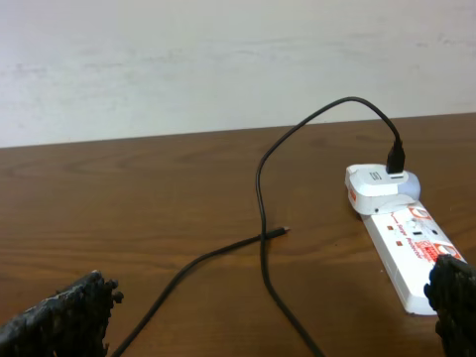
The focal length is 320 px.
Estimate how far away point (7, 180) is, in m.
0.514
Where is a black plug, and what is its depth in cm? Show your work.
Location: (396, 158)
Opposite edges: (393, 172), (399, 141)
Span in the image = sqrt((399 - 393)^2 + (172 - 141)^2) = 32 px
Actual span: about 3.3 cm
Depth = focal length * actual span / span in the image = 320 * 3.3 / 32 = 33.0 cm
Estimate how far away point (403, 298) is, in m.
0.263
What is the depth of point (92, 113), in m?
0.596
